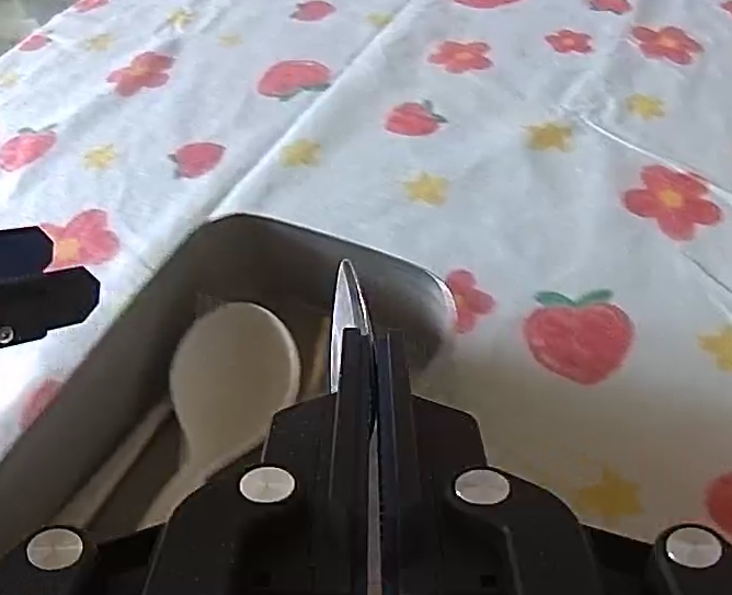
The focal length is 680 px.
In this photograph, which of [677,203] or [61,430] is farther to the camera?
[677,203]

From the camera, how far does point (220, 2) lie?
0.54 meters

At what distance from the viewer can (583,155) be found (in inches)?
14.54

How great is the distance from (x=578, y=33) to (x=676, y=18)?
92 mm

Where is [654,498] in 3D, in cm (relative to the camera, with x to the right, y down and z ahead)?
(11.2, 8.3, 24.2)

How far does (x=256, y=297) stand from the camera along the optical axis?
0.32m

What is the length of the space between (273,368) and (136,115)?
0.27 metres

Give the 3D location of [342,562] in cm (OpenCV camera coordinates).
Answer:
(-0.3, 3.2, 7.6)

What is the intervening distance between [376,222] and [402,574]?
0.29 meters

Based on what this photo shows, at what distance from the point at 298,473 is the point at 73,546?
3.2 centimetres

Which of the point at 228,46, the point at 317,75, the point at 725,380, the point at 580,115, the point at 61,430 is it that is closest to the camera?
the point at 61,430

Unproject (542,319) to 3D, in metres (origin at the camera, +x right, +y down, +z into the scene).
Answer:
(0.081, 0.011, 0.303)

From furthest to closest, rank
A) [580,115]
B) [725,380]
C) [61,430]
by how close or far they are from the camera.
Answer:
[580,115]
[725,380]
[61,430]

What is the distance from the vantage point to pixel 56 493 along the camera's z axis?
0.810 ft

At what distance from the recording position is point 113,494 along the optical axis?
264mm

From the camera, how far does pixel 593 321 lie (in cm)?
29.9

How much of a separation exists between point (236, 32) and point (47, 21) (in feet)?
0.75

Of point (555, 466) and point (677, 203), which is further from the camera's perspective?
point (677, 203)

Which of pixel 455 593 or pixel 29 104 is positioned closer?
pixel 455 593

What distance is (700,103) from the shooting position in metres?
0.39

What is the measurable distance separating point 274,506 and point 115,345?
0.20 meters

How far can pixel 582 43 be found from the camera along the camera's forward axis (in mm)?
444

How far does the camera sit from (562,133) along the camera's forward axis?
15.03 inches
